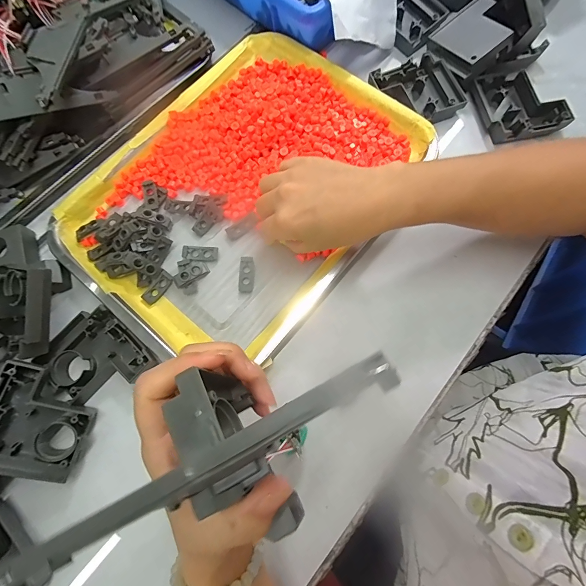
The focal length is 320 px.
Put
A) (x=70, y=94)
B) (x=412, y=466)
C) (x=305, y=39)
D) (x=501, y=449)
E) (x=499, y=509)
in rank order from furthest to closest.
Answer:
(x=305, y=39)
(x=70, y=94)
(x=412, y=466)
(x=501, y=449)
(x=499, y=509)

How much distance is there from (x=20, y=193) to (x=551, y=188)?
0.482 metres

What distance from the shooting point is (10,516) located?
0.266 m

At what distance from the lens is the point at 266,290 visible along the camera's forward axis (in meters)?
0.320

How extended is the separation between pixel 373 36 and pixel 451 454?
1.374 ft

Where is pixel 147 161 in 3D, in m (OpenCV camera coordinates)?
(-0.156, -0.141, 0.347)

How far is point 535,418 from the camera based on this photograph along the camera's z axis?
0.737 ft

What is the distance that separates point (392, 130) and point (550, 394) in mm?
286

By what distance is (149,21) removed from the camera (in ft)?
1.163

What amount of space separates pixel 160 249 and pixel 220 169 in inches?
4.09

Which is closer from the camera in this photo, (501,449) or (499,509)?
(499,509)

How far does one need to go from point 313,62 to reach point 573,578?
18.57 inches

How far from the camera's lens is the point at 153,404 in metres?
0.152

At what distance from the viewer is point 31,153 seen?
320mm

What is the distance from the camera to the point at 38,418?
0.277m

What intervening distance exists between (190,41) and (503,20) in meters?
0.337

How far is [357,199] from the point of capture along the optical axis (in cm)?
24.5

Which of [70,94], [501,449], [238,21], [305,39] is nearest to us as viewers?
[501,449]

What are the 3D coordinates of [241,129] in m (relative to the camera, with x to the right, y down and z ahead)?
(-0.054, -0.173, 0.342)

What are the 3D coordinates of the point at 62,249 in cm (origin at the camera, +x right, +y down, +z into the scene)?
(-22.5, -4.2, 31.6)

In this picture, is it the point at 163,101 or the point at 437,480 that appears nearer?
the point at 437,480

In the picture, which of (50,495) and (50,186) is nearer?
(50,495)

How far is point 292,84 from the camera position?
361mm
